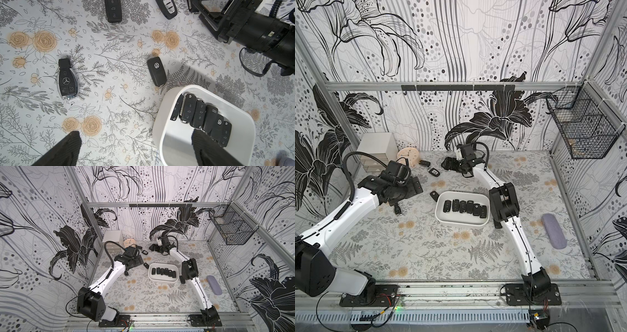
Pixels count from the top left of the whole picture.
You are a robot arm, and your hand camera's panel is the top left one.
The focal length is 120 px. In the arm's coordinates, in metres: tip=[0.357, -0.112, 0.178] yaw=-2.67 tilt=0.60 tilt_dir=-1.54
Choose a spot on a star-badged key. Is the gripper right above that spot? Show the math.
Star-badged key: pixel (66, 79)
Where the gripper would land: (112, 98)
Gap right in the picture ~ -0.088 m
Gap up in the picture ~ 0.041 m
Picture right, in the arm's axes = (cos(yaw), sin(yaw)) = (cos(-2.67), sin(-2.67)) = (-0.891, -0.454)
Picture up, in the arm's axes = (-sin(yaw), cos(yaw)) = (0.454, -0.891)
Move = gap right * picture right + gap up * picture up = -0.088 * (-0.891, -0.454) + 0.041 * (0.454, -0.891) = (0.097, 0.003) m
Goal = tip + move = (0.357, -0.112) + (0.097, 0.003) = (0.454, -0.109) m
Length of the move = sqrt(0.097**2 + 0.003**2) = 0.097 m
Lined up (within 0.02 m)? 0.097 >= 0.02, so no
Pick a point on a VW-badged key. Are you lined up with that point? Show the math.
VW-badged key: pixel (157, 71)
Where the gripper would land: (112, 98)
Gap right in the picture ~ 0.098 m
Gap up in the picture ~ 0.056 m
Picture right, in the arm's axes = (cos(yaw), sin(yaw)) = (cos(-2.67), sin(-2.67)) = (-0.891, -0.454)
Picture up, in the arm's axes = (-sin(yaw), cos(yaw)) = (0.454, -0.891)
Move = gap right * picture right + gap up * picture up = 0.098 * (-0.891, -0.454) + 0.056 * (0.454, -0.891) = (-0.062, -0.094) m
Goal = tip + move = (0.357, -0.112) + (-0.062, -0.094) = (0.295, -0.206) m
Length of the move = sqrt((-0.062)**2 + (-0.094)**2) = 0.113 m
Lined up (within 0.02 m)? 0.113 >= 0.02, so no
